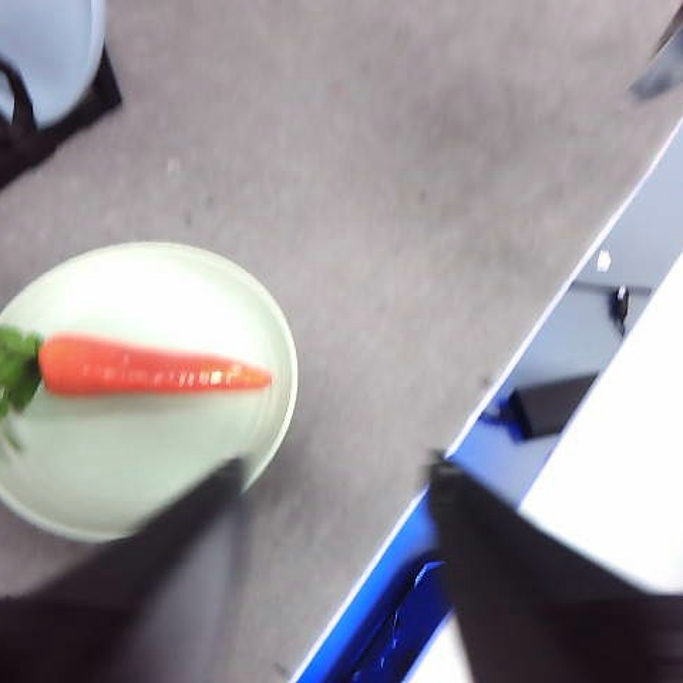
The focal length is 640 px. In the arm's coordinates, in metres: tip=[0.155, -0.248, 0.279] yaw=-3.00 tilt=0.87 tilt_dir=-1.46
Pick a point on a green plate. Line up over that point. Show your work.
Green plate: at (101, 461)
Spot straight below the gripper: (321, 620)
Offset right in the image ~ -0.139 m
Offset up in the image ~ 0.090 m
Image right, in the arm's axes = (cos(yaw), sin(yaw)) = (cos(-3.00), sin(-3.00)) = (-0.990, -0.141)
Image up, in the arm's axes = (-sin(yaw), cos(yaw)) = (0.141, -0.990)
Move = offset right * image right + offset up * image up = -0.139 * (-0.990, -0.141) + 0.090 * (0.141, -0.990) = (0.150, -0.070) m
New position = tip + move = (0.155, -0.248) + (0.150, -0.070) = (0.305, -0.318) m
Distance to move = sqrt(0.150**2 + (-0.070)**2) = 0.166 m
Lined up to begin with (within 0.02 m)? 0.166 >= 0.02, so no
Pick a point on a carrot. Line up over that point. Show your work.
Carrot: at (78, 366)
Spot straight below the gripper: (321, 620)
Offset right in the image ~ -0.149 m
Offset up in the image ~ 0.137 m
Image right, in the arm's axes = (cos(yaw), sin(yaw)) = (cos(-3.00), sin(-3.00)) = (-0.990, -0.141)
Image up, in the arm's axes = (-sin(yaw), cos(yaw)) = (0.141, -0.990)
Move = offset right * image right + offset up * image up = -0.149 * (-0.990, -0.141) + 0.137 * (0.141, -0.990) = (0.167, -0.115) m
New position = tip + move = (0.155, -0.248) + (0.167, -0.115) = (0.322, -0.363) m
Distance to move = sqrt(0.167**2 + (-0.115)**2) = 0.203 m
Lined up to begin with (within 0.02 m)? 0.203 >= 0.02, so no
